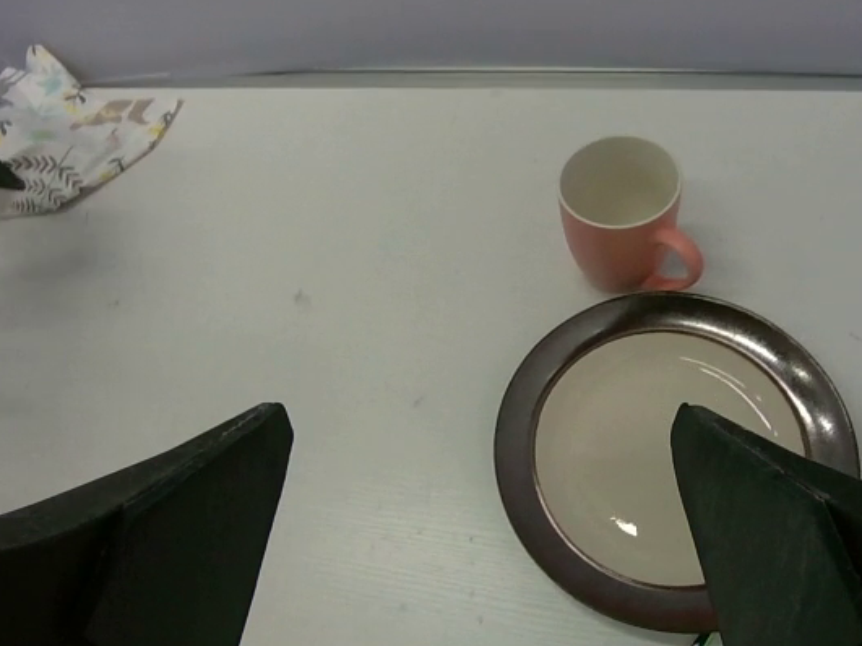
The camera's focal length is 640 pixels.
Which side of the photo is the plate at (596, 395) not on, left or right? left
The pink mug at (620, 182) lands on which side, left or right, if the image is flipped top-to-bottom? right
